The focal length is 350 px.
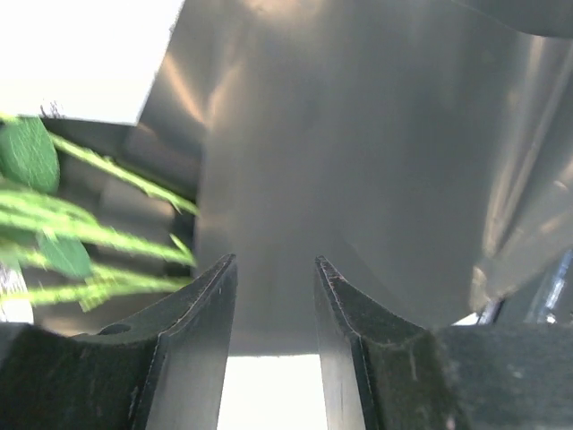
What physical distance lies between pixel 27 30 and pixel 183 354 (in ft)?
0.61

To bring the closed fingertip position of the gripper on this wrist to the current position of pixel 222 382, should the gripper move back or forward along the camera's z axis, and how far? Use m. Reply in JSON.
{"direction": "back", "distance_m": 0.033}

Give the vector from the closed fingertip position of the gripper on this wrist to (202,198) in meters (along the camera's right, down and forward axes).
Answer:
(-0.048, -0.032, 0.071)

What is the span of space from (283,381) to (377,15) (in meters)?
0.28

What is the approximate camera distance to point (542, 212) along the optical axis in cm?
33.0

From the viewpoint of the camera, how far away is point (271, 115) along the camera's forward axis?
0.22 meters

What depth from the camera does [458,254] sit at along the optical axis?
31.1cm

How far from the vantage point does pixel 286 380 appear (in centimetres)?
29.1

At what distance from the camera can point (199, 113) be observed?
20.6 cm

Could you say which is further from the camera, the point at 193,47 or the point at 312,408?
the point at 312,408

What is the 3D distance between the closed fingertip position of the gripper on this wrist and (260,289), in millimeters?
110

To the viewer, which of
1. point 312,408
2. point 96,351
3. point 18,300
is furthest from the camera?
point 312,408

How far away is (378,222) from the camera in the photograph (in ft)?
0.88

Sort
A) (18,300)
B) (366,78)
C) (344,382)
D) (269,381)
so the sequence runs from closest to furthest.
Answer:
(344,382) < (18,300) < (366,78) < (269,381)

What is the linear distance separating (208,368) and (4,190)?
142mm

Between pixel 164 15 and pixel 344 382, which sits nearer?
pixel 344 382

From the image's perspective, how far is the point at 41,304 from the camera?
19.7cm

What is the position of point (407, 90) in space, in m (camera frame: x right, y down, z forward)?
(0.086, -0.092, 0.251)

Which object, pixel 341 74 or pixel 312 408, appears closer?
pixel 341 74

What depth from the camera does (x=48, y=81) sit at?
6.99 inches

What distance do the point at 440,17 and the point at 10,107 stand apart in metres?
0.27

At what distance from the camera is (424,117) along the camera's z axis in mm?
263

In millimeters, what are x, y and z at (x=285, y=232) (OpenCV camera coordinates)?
(-3, 9, 244)

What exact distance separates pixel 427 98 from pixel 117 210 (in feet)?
0.74

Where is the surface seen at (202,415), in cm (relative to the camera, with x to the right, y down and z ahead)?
(-2.2, 5.1, 9.1)

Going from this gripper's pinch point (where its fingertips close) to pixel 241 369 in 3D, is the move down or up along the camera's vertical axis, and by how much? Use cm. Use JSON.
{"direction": "down", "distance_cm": 9.8}

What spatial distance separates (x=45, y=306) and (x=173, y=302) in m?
0.15
